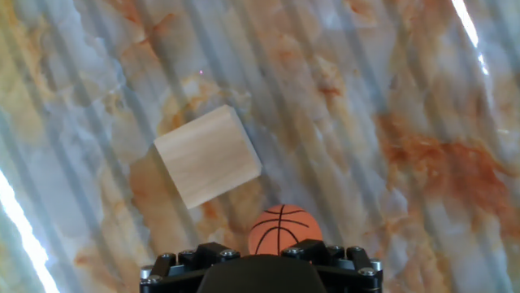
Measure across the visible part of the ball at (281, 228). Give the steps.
Physical size: about 5.6 cm
Opposite edges: (247, 240), (313, 218)
Size in the image = sqrt((313 - 247)^2 + (240 - 218)^2) = 70 px
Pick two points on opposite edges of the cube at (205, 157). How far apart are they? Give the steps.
Physical size: about 5.9 cm
Opposite edges: (189, 122), (223, 193)
Size in the image = sqrt((223 - 189)^2 + (193 - 122)^2) = 79 px
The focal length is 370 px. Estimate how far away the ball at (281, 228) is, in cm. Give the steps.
Depth = focal length * physical size / size in the image = 370 * 5.6 / 70 = 29.6 cm
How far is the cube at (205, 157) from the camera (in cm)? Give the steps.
Depth = focal length * physical size / size in the image = 370 * 5.9 / 79 = 27.6 cm
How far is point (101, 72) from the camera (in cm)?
33.2
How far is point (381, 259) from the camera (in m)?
0.336
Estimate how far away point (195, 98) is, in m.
0.331
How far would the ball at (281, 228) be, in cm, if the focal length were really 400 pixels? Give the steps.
Depth = focal length * physical size / size in the image = 400 * 5.6 / 70 = 32.0 cm
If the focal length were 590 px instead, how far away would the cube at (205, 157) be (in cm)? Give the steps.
Depth = focal length * physical size / size in the image = 590 * 5.9 / 79 = 44.1 cm
